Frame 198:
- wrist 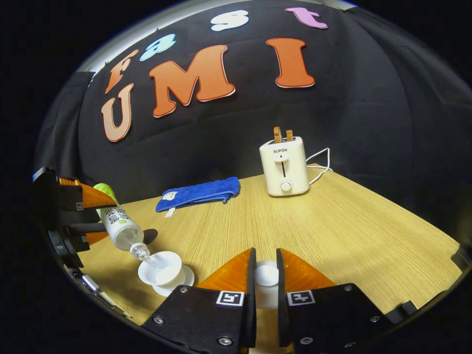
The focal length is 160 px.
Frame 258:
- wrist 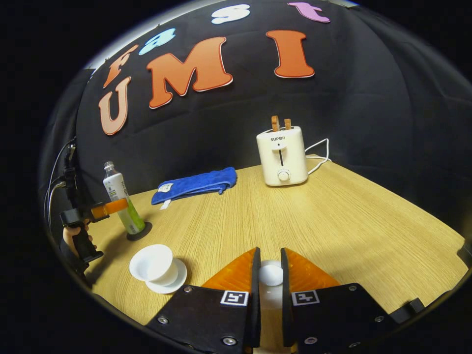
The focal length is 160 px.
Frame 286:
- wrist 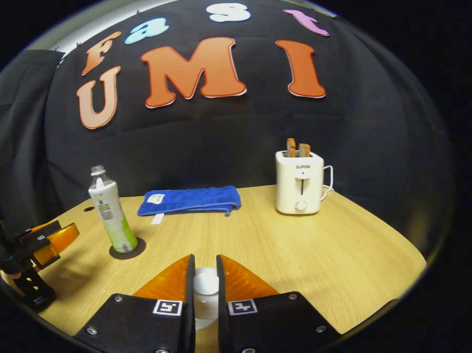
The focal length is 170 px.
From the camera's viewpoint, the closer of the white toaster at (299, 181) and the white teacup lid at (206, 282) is the white teacup lid.
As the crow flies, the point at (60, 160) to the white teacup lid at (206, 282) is 1.025 m.
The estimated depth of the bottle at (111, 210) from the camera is 0.233 m.
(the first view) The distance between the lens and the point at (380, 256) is 0.121 m.
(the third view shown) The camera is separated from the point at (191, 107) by 0.543 m.
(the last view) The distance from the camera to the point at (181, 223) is 0.425 m.
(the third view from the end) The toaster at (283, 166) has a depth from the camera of 0.394 m.
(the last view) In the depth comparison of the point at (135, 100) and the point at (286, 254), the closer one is the point at (286, 254).
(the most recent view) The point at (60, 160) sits 0.518 m from the camera.
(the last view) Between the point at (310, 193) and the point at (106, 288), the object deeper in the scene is the point at (310, 193).
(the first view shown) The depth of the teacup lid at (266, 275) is 0.099 m.
